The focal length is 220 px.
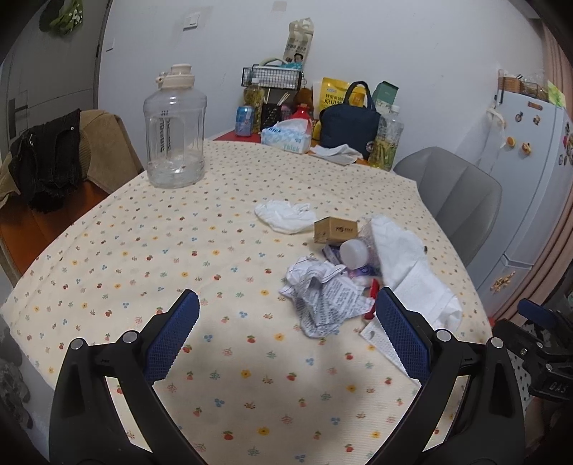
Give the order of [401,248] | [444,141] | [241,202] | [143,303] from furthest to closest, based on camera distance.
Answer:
[444,141] → [241,202] → [401,248] → [143,303]

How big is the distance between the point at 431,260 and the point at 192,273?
0.35 metres

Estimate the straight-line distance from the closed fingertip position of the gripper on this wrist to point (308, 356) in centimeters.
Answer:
8.4

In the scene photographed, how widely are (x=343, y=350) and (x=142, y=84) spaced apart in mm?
1549

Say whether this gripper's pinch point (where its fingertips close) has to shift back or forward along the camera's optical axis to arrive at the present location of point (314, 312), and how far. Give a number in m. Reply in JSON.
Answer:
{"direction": "forward", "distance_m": 0.045}

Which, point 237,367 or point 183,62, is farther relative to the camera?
point 183,62

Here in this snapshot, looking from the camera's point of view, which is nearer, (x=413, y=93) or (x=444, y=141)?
(x=413, y=93)

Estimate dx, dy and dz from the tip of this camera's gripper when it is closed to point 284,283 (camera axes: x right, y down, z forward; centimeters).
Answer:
(-0.2, 2.3, 10.1)

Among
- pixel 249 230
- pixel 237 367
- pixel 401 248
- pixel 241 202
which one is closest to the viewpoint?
pixel 237 367

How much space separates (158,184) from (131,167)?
21.7 cm

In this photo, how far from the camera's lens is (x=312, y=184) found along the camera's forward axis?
456mm

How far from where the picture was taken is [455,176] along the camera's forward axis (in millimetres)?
640

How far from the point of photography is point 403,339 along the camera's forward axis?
7.5cm

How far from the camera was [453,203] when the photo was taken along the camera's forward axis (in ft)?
2.07

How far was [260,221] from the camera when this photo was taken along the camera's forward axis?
0.32 metres

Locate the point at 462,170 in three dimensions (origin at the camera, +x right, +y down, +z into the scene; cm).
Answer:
(67.2, -22.6, 62.1)

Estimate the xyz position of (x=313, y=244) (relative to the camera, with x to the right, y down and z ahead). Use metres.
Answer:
(0.037, 0.021, 0.294)

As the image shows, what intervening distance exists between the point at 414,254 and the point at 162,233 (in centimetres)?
30.7

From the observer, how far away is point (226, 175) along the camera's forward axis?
1.436 feet

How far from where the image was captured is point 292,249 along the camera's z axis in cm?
28.0

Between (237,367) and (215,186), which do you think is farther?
(215,186)

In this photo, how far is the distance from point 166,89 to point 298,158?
39.5 cm

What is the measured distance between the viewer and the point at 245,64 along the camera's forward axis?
863 mm

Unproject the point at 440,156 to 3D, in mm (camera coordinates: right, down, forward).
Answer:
(619, -294, 691)

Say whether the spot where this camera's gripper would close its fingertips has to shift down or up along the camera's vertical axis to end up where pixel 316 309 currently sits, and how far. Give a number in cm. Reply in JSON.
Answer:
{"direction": "down", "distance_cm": 3.2}

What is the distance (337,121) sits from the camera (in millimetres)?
690

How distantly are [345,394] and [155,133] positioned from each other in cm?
43.8
